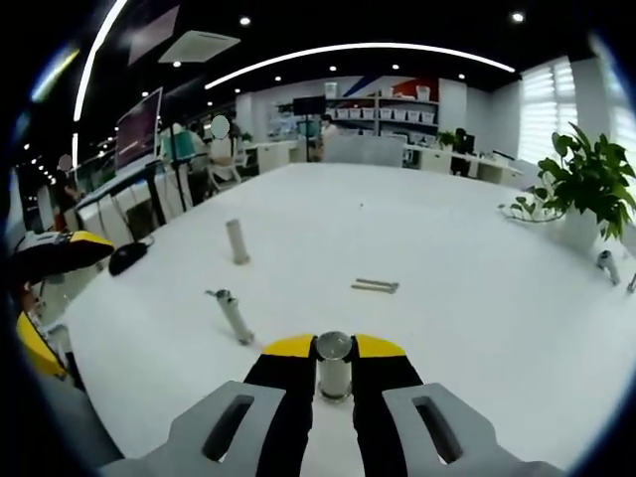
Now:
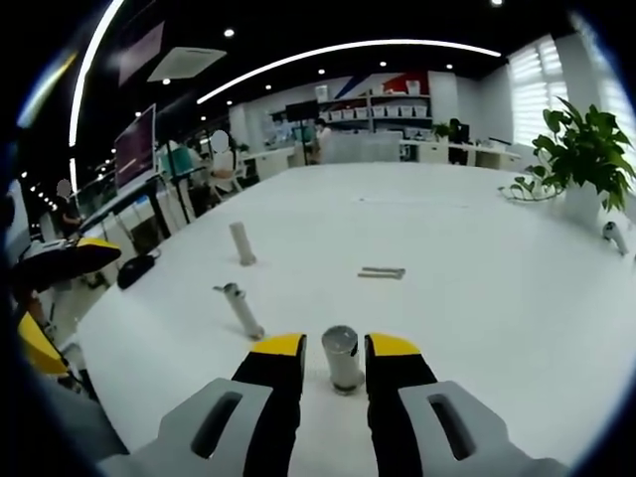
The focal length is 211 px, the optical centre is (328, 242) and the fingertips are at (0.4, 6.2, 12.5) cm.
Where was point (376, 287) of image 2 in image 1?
[369, 299]
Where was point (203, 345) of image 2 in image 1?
[192, 345]
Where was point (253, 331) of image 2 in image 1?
[243, 336]
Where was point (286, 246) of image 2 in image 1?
[281, 248]
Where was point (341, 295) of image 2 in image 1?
[333, 305]
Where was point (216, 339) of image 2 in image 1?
[205, 340]
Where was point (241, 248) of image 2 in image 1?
[236, 248]
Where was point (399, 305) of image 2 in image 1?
[390, 320]
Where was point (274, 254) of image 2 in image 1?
[268, 255]
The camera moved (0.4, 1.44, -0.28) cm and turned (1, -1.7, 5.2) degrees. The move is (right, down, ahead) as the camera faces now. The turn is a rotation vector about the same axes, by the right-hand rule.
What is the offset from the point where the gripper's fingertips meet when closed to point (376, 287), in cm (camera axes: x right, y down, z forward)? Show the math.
Match in image 1: (369, 299)
Lens distortion: too large to triangulate
Depth: about 22.6 cm
Right of the camera: about 5.3 cm
Down from the camera: about 5.0 cm
Offset = (right, down, depth) - fingertips = (5.3, 5.0, 22.6) - (0.4, 6.2, 12.5) = (4.9, -1.2, 10.1) cm
Would the fingertips close on that exact spot? no
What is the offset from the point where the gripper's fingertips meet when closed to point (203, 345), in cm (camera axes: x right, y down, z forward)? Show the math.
Match in image 1: (192, 345)
Lens distortion: too large to triangulate
Depth: about 17.0 cm
Right of the camera: about -12.9 cm
Down from the camera: about 10.6 cm
Offset = (right, down, depth) - fingertips = (-12.9, 10.6, 17.0) - (0.4, 6.2, 12.5) = (-13.3, 4.4, 4.5) cm
Would the fingertips close on that exact spot? no
